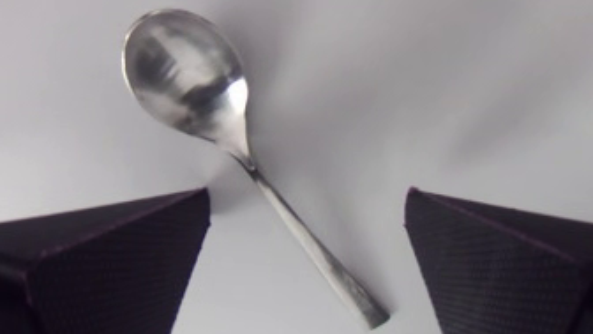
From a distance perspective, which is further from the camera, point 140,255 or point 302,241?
point 302,241

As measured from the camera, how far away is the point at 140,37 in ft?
0.286

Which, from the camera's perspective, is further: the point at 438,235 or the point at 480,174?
the point at 480,174

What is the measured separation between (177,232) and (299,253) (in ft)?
0.159

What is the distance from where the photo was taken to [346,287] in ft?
0.451

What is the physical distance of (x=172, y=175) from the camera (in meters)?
0.115

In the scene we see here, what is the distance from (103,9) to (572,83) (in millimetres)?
163

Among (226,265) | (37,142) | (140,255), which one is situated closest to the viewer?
(140,255)

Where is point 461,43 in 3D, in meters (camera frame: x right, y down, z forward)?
(0.052, -0.037, 0.114)

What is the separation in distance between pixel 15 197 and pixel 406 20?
0.139 metres

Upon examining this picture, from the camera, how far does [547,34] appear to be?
4.60 inches

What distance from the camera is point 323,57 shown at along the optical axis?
0.360 feet

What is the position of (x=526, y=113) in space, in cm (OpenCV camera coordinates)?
(8.2, -1.6, 12.6)

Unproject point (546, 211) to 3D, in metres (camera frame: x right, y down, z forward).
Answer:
(0.102, 0.022, 0.143)

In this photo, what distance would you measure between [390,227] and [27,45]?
0.129m

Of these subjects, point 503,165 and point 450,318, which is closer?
point 450,318

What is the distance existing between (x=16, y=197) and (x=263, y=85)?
9.2 centimetres

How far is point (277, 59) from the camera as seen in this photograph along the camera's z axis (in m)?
0.108

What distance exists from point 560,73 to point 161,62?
0.135 metres

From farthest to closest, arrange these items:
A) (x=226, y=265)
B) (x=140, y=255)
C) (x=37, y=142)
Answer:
(x=226, y=265)
(x=37, y=142)
(x=140, y=255)

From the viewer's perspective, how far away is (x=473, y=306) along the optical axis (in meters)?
0.074

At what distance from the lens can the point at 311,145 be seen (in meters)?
0.118

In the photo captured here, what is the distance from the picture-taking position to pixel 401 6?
0.107 m
